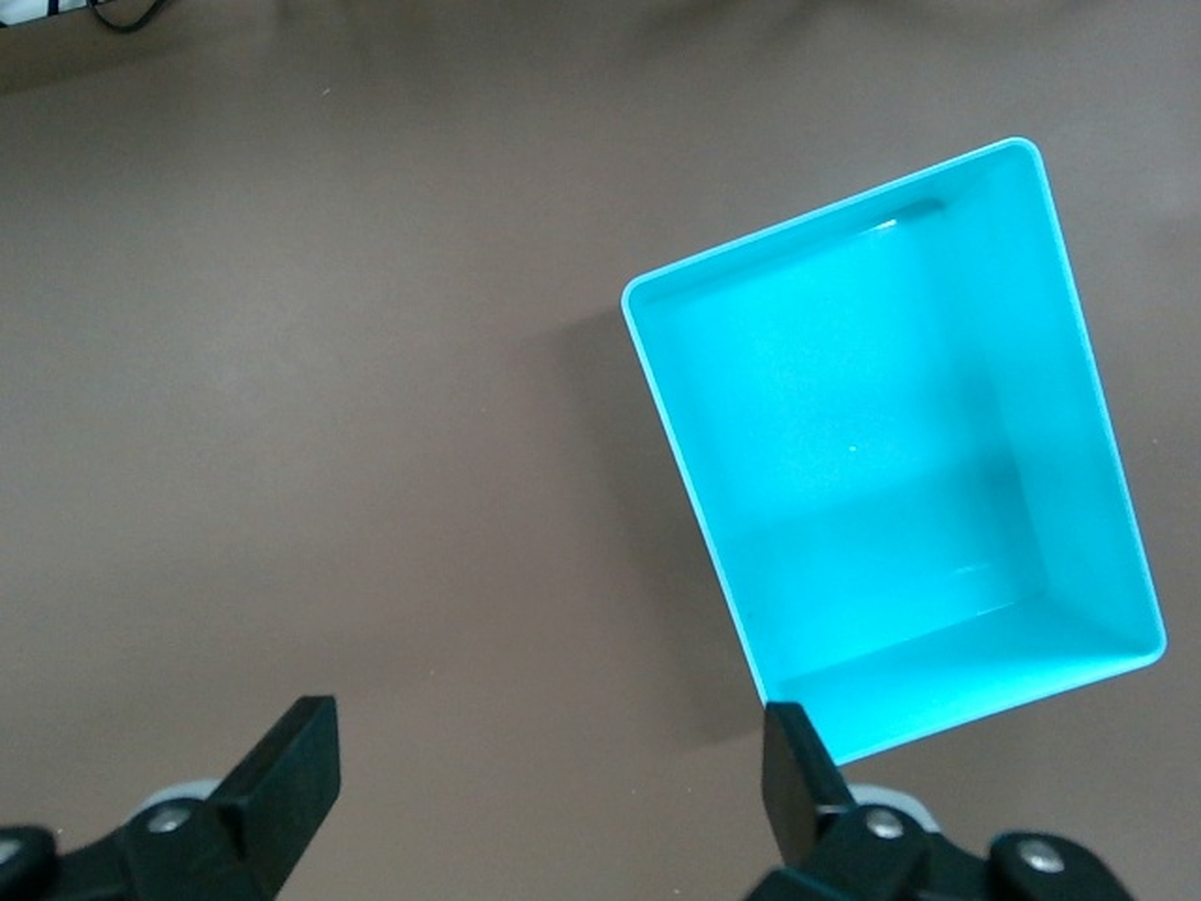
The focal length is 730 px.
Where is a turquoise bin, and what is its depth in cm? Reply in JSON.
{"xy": [873, 380], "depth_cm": 50.9}
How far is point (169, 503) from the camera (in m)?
0.533
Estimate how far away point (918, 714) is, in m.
0.450
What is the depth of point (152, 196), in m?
0.502
